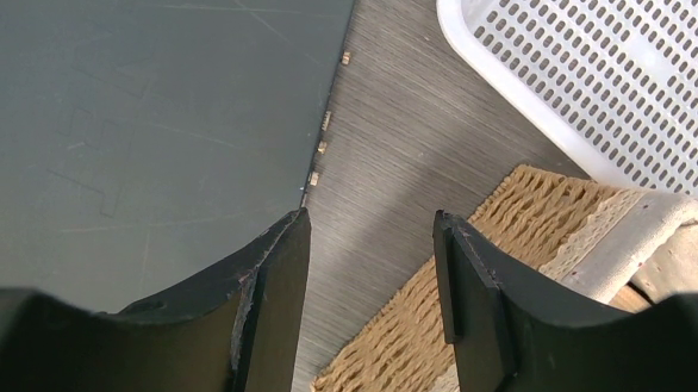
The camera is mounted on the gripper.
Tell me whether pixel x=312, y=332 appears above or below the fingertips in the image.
below
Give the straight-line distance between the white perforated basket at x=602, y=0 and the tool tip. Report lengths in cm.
32.9
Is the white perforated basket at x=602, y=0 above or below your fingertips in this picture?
above
